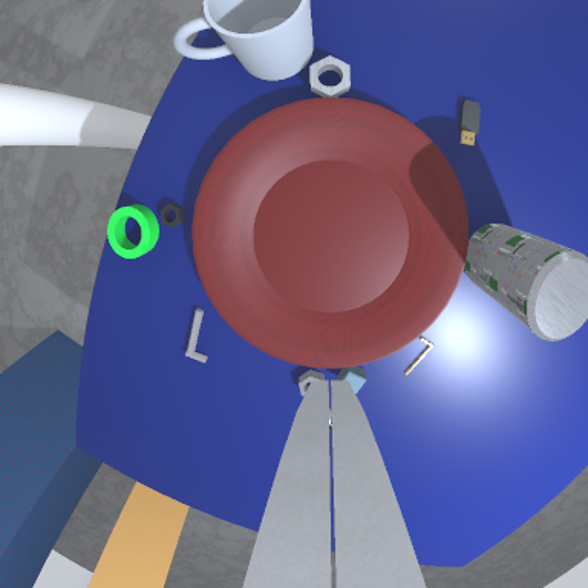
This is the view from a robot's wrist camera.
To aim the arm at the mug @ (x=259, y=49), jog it four centimetres to the left and fifteen centimetres up.
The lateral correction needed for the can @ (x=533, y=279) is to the right.
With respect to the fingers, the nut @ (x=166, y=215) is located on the left.
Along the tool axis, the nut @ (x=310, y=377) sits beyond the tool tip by twenty centimetres.
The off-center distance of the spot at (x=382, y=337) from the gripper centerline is five centimetres to the right.
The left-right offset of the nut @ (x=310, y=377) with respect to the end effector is two centimetres to the left.
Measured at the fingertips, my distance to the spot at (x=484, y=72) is thirty-one centimetres.
